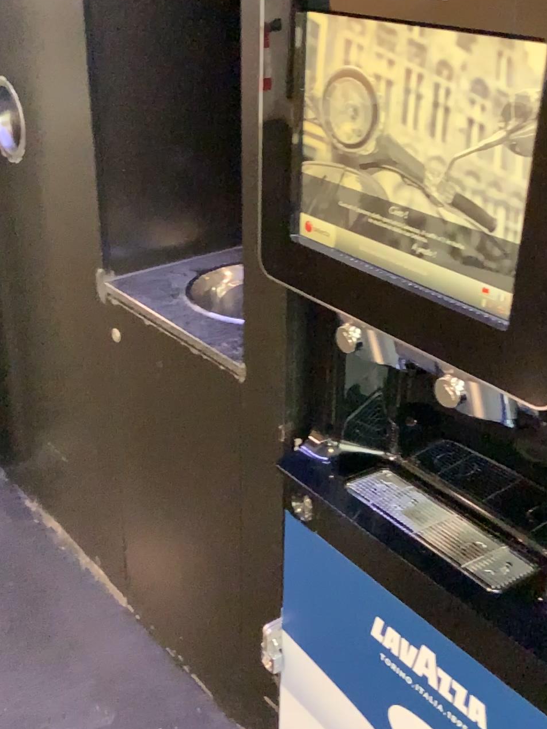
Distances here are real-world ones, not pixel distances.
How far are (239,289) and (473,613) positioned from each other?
2.34 feet

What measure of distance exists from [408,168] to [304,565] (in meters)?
0.74

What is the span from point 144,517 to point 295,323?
77 centimetres

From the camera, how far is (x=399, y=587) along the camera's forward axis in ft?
4.23

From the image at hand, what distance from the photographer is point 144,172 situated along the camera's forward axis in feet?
6.04

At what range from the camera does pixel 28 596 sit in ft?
7.43

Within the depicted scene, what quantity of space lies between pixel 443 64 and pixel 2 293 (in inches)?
67.4

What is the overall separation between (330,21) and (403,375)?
0.45 m

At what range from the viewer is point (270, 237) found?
4.22 feet

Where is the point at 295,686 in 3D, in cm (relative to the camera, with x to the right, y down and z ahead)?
(4, 56, 163)

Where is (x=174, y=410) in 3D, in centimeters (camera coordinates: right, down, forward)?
(-19, 9, 179)

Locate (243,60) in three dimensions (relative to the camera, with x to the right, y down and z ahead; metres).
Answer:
(-0.04, -0.47, 1.39)

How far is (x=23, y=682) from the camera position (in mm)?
2027

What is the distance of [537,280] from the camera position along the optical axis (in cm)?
88

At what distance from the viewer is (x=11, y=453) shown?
268 centimetres

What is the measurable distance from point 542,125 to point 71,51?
115 centimetres

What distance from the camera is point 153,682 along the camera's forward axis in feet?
6.69

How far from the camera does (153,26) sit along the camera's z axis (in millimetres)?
1732
